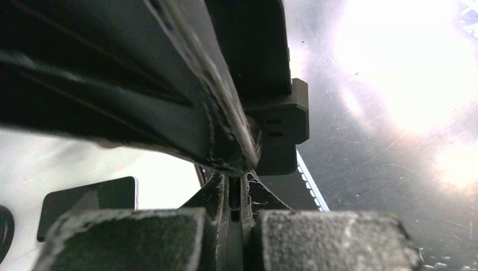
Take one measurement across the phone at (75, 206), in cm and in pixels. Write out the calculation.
True size ≈ 15.4 cm
Edge pixels: (40, 219), (137, 185)
Size in pixels = √((137 - 40)² + (219 - 185)²) = 103 px
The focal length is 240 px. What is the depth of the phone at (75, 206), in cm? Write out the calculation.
Depth = focal length · true size / size in pixels = 240 · 15.4 / 103 = 35.9 cm
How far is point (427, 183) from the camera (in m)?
0.28
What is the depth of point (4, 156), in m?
0.42
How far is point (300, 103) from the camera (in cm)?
11.3
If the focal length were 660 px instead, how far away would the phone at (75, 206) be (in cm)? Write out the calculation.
Depth = focal length · true size / size in pixels = 660 · 15.4 / 103 = 98.7 cm
